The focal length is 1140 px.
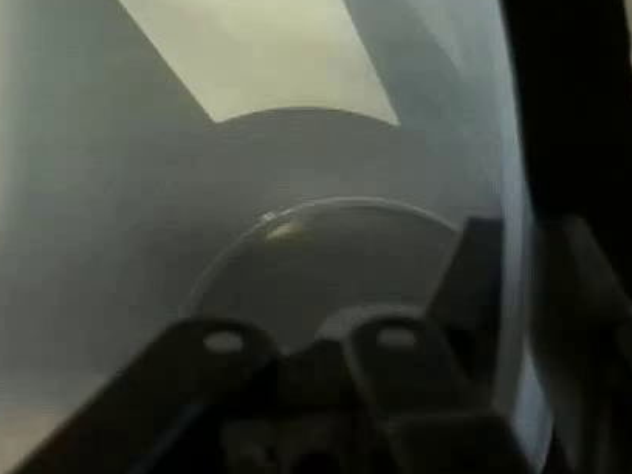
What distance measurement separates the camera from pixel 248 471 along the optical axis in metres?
0.109

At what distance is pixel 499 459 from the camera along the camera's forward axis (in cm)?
10.0

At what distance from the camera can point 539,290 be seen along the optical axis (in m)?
0.158

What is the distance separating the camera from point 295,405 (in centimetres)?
11.6

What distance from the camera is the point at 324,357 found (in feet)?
0.403

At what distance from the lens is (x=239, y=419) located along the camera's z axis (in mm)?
114

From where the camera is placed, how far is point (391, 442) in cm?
10.4
